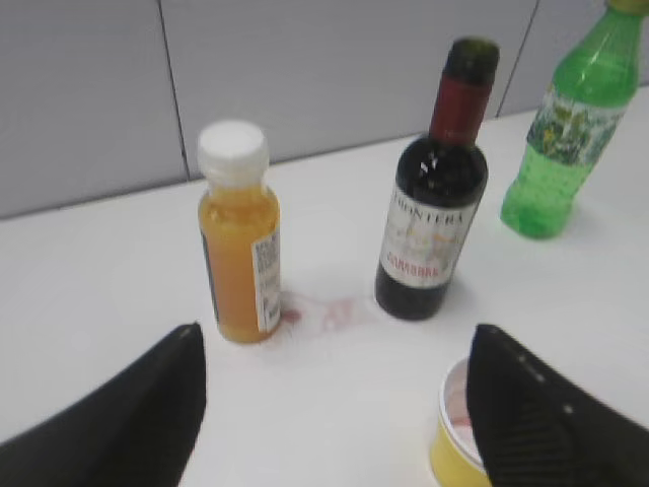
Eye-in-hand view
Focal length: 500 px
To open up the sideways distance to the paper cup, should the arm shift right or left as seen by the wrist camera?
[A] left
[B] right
A
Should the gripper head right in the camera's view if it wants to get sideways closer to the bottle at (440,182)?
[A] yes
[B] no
A
